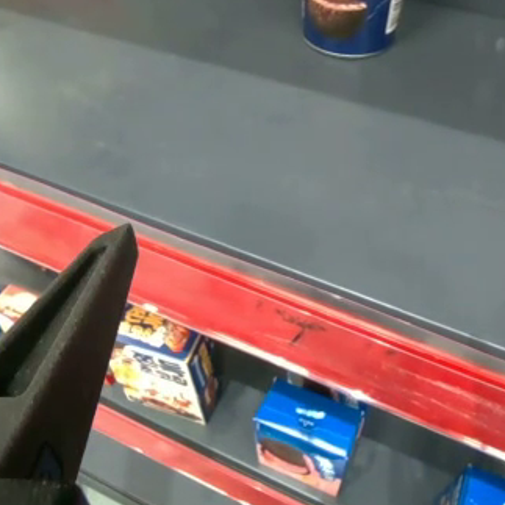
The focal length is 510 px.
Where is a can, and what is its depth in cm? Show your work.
Pixel: (354, 10)
Edges: (302, 17), (397, 17)
Size in the image = 397 - 302 = 95 px
Actual size ≈ 7.1 cm
Depth = focal length * actual size / size in the image = 510 * 7.1 / 95 = 38.1 cm
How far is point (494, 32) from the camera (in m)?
0.403
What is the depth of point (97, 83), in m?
0.339
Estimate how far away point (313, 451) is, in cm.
50.5
